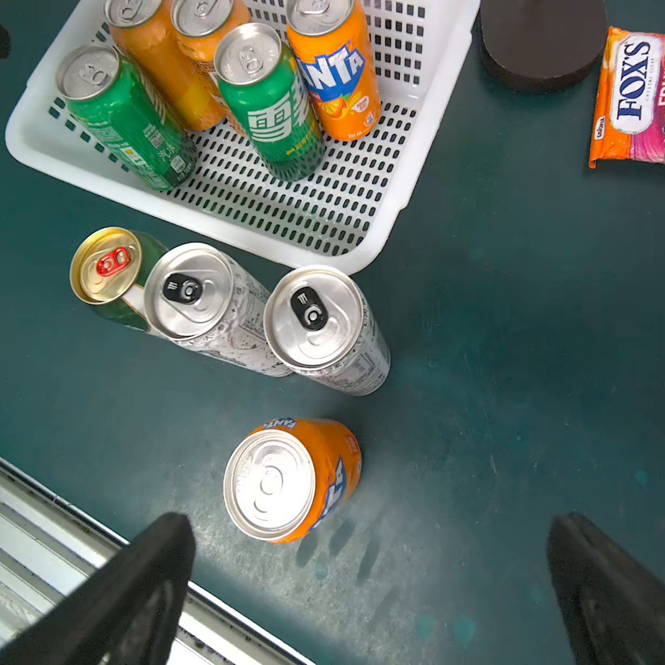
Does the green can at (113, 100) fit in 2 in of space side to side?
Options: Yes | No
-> No
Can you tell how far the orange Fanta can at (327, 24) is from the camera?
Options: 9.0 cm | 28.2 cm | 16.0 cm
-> 28.2 cm
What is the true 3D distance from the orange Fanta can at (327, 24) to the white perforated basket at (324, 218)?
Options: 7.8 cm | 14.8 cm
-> 14.8 cm
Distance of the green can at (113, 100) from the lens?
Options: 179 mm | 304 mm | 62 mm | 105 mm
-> 304 mm
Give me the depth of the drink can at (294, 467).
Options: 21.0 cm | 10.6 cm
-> 21.0 cm
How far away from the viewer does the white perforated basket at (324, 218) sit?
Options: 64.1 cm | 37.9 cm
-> 37.9 cm
